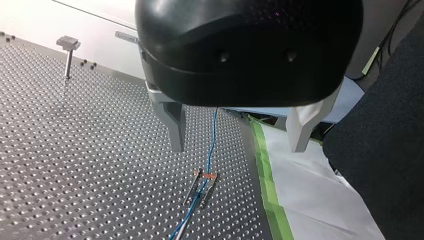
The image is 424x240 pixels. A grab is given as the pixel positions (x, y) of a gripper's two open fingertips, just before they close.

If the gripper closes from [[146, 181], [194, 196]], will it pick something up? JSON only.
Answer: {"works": false, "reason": "slips"}

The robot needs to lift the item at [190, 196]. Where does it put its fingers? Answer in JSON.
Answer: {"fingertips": [[192, 178], [214, 201]]}

